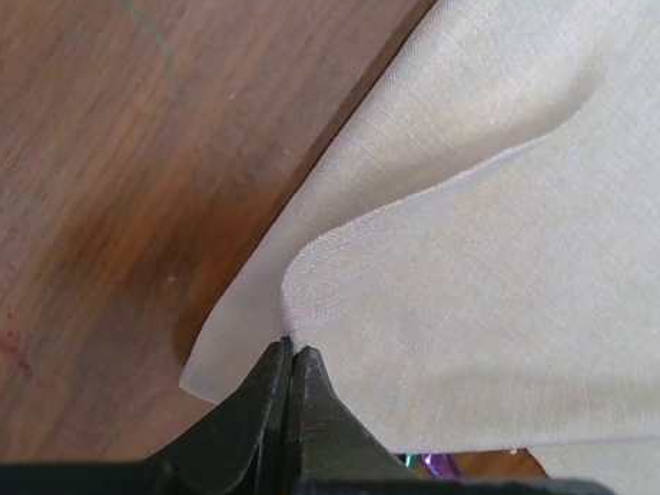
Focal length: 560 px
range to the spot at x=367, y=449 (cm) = 8
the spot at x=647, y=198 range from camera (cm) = 26
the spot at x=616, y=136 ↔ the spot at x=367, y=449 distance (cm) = 22
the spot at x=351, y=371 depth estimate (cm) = 23
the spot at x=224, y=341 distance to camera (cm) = 22
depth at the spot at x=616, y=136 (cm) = 25
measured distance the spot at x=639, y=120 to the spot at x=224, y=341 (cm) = 21
